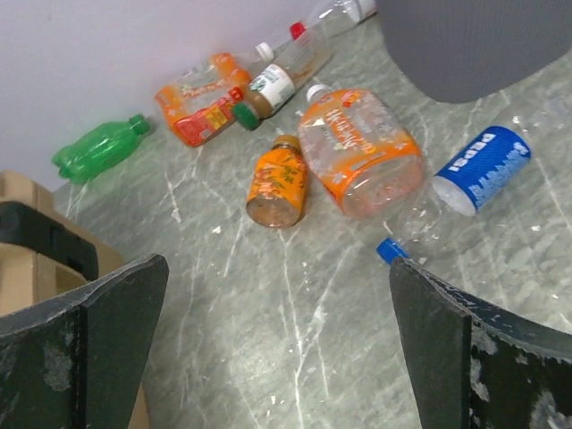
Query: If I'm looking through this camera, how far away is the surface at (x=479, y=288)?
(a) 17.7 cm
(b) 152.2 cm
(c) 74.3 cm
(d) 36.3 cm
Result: d
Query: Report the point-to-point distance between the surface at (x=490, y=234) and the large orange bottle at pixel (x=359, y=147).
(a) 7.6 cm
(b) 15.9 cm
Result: b
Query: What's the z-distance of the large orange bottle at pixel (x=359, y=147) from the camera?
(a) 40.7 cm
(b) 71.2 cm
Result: a
